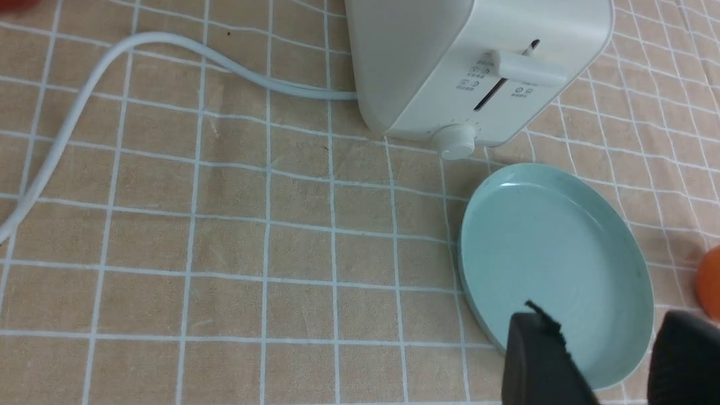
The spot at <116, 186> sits 36 centimetres from the camera.
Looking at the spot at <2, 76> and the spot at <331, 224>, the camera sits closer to the spot at <2, 76>.
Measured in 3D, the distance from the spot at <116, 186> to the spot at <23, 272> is 7 centimetres.
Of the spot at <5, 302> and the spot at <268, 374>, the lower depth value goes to the spot at <5, 302>.
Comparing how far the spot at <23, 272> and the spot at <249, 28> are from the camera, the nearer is the spot at <23, 272>.
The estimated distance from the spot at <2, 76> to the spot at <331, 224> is 22 centimetres.
